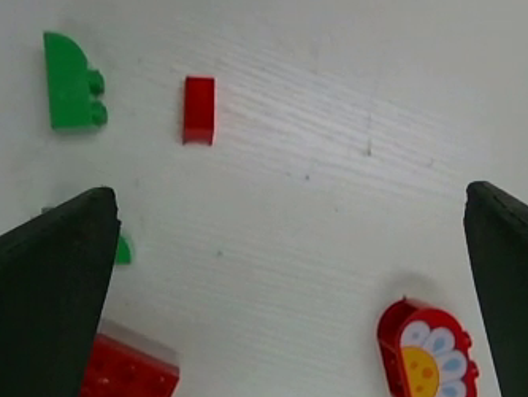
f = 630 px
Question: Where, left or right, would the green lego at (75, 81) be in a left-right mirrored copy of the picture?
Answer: right

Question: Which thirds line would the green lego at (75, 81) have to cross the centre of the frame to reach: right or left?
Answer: right

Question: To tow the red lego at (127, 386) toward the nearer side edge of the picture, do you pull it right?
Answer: no

